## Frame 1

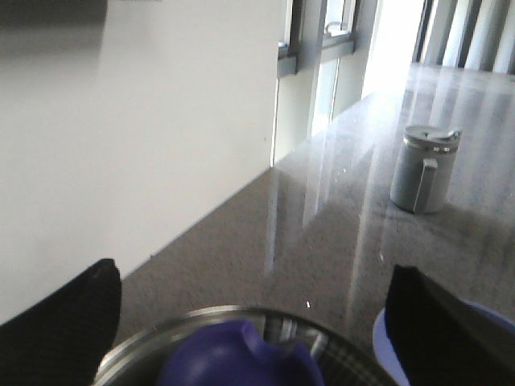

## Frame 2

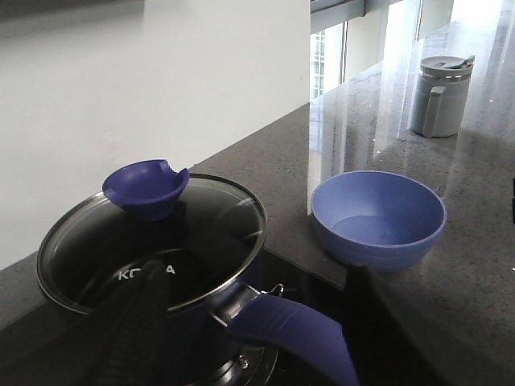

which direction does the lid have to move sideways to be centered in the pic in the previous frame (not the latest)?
left
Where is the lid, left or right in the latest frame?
left
